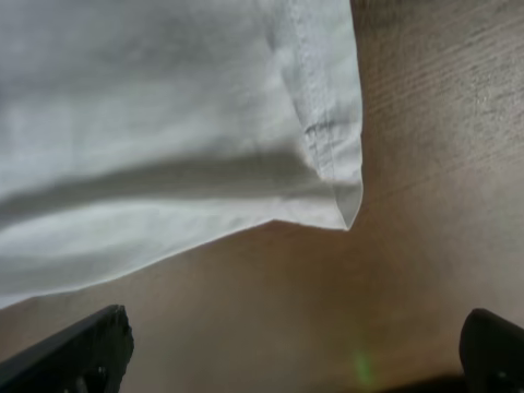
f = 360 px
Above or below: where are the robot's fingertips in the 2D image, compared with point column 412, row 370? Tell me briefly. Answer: The robot's fingertips appear above point column 412, row 370 in the 2D image.
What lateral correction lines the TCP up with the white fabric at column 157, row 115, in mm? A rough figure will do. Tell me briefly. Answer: About 54 millimetres to the left.
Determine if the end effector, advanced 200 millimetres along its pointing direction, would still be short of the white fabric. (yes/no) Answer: No.
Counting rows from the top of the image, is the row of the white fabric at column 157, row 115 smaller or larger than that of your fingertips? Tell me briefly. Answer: The row number is smaller for the white fabric at column 157, row 115.
